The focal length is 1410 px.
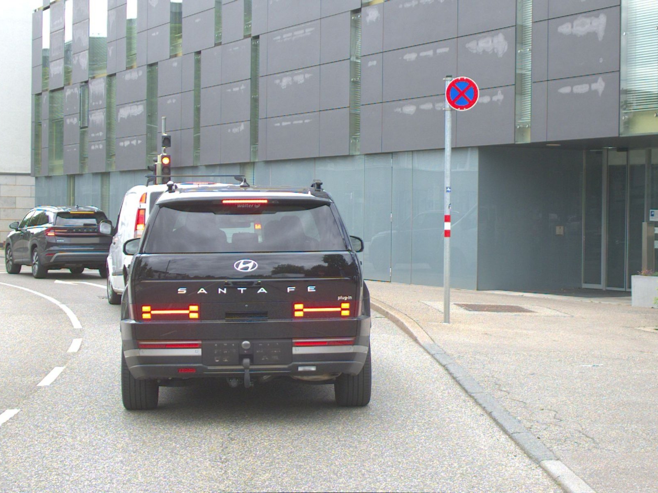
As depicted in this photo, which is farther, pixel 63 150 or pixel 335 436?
pixel 63 150

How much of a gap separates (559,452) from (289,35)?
89.1ft

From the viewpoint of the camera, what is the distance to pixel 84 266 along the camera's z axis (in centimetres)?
3247

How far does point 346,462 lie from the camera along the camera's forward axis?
868 cm

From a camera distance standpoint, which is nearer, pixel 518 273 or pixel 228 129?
pixel 518 273

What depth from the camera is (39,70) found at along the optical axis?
2425 inches

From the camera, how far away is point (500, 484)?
8011 mm

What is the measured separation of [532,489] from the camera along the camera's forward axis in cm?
788

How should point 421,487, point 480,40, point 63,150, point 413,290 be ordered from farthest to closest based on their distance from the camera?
point 63,150, point 480,40, point 413,290, point 421,487

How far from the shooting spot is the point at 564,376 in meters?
12.7

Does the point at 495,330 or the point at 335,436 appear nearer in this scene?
the point at 335,436

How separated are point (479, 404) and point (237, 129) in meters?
27.3

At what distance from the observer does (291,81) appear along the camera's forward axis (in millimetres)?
34833

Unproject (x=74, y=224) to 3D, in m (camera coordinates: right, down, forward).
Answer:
(-5.69, -0.48, 31.44)

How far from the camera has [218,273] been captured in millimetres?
9775

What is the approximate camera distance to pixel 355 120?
31.7 metres

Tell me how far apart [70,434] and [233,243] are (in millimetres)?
2614

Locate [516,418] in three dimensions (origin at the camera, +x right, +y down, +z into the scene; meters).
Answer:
(1.36, 1.25, 10.27)

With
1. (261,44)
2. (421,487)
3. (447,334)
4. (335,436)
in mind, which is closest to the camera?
(421,487)

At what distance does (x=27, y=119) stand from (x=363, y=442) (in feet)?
177

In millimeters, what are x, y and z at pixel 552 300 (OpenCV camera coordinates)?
(3768, 899, 23734)

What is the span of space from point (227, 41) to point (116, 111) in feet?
31.9

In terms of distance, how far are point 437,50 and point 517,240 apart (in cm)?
427
